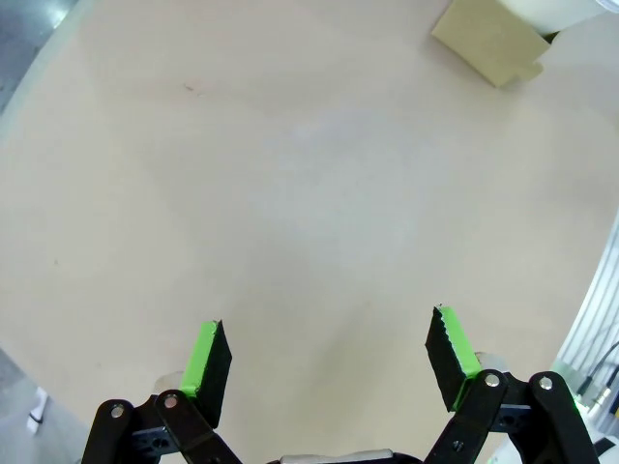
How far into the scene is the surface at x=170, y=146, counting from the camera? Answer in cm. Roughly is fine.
27 centimeters
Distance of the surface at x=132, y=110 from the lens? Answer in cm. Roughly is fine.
27 centimeters
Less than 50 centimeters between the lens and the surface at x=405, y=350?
Yes
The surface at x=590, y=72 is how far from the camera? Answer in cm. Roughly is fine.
29 centimeters
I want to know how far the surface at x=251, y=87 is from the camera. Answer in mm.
276 millimeters
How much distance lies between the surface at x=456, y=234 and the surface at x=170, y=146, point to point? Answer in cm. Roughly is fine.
25 centimeters
